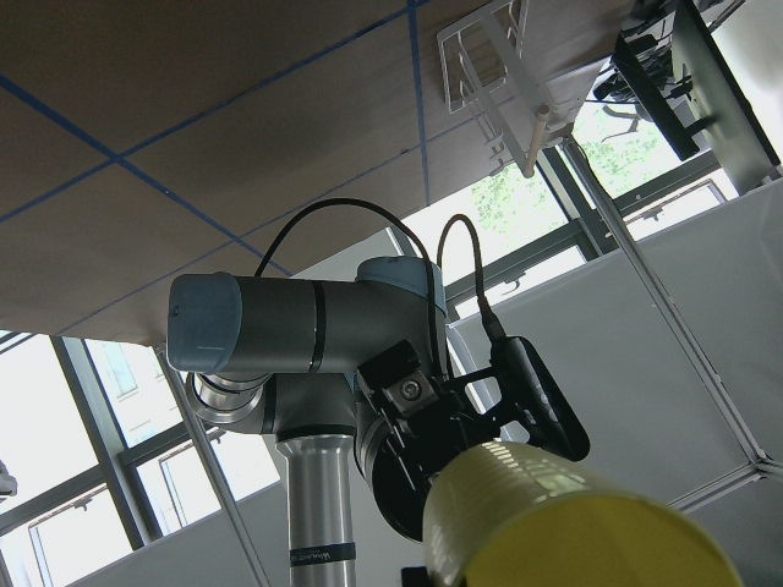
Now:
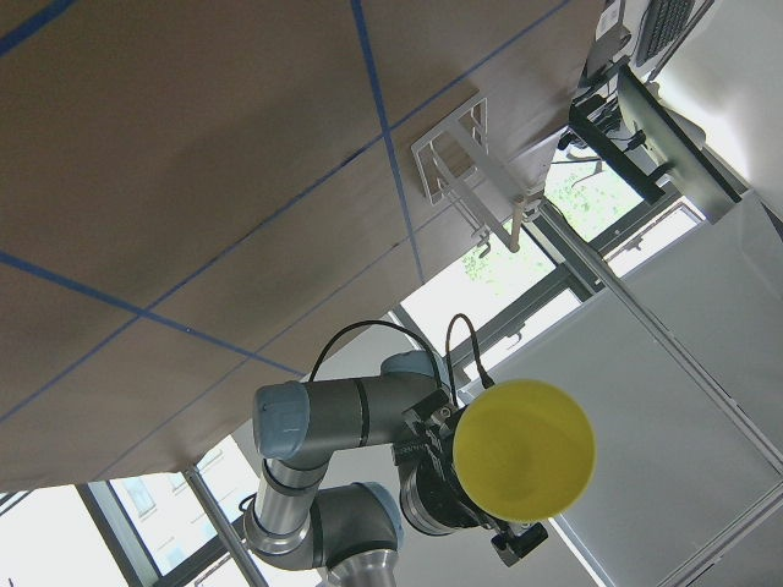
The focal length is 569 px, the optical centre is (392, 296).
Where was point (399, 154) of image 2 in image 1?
[422, 40]
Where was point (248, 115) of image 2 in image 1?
out of view
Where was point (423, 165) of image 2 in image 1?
[448, 61]
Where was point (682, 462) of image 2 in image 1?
[649, 434]
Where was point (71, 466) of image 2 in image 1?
[32, 313]
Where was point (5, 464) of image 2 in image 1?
out of view
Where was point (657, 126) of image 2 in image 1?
[707, 71]
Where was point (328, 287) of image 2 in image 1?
[325, 182]
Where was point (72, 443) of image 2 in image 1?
[36, 290]
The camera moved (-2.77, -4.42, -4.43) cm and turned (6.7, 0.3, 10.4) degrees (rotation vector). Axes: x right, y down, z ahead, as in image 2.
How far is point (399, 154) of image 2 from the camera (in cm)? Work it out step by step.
Match in image 1: (422, 40)
Lens distortion: small
Without the rotation = (422, 40) rotated by (-6.7, -0.3, -10.4) degrees = (379, 115)
Disparity in y = 115 - 154 = -39 px
Pixels from centre = 115 - 296 = -181 px
Depth = (focal length * move down - pixels from centre * move ahead) / disparity = (569 * (-4.42) - (-181) * (-4.43)) / (-39) = (-2514.98 - 801.83) / (-39) = -3316.81 / (-39) = 85.0 cm
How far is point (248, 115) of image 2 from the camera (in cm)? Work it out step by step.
Match in image 1: out of view, so can't triangulate
Depth by eye ≈ 56.4 cm
